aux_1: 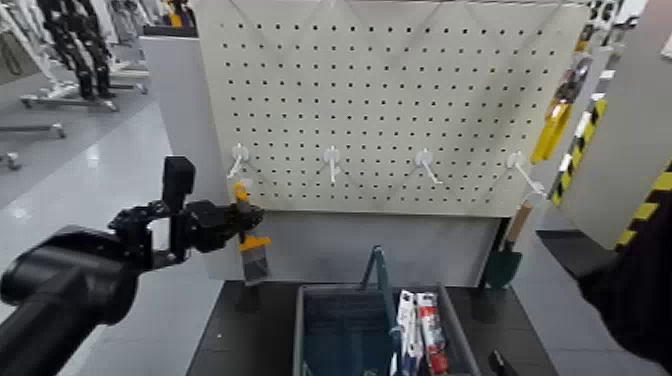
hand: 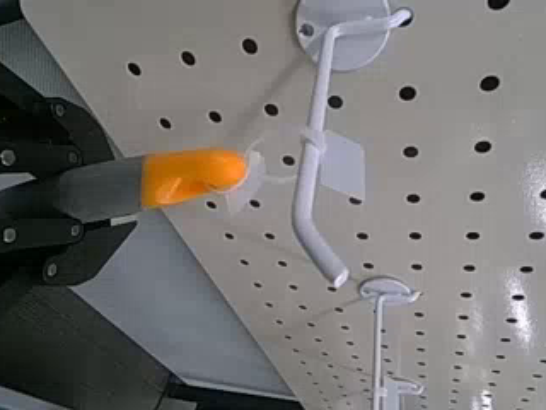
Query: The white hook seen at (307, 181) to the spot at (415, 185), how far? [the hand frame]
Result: 112mm
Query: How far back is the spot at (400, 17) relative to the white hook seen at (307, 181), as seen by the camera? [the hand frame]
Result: 41mm
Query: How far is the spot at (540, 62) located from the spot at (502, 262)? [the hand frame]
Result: 115mm
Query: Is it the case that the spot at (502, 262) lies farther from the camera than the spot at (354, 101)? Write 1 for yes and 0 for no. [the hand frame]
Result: 1
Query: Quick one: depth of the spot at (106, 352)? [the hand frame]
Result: 526mm
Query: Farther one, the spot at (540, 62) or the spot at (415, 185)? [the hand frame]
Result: the spot at (415, 185)
